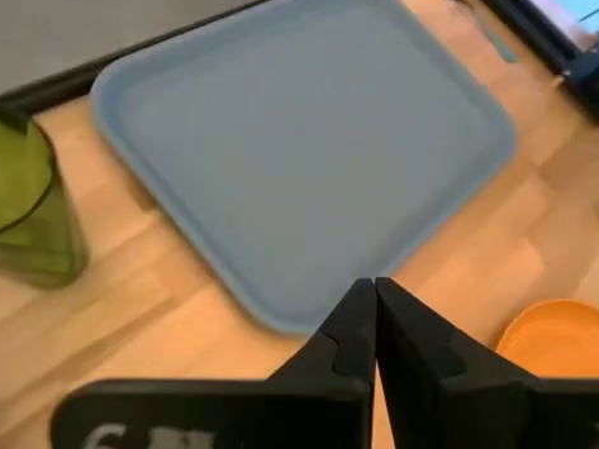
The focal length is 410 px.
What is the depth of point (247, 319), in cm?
39.0
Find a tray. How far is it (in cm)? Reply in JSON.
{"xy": [309, 134], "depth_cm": 48.5}
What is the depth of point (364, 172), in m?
0.488
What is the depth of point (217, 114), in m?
0.458
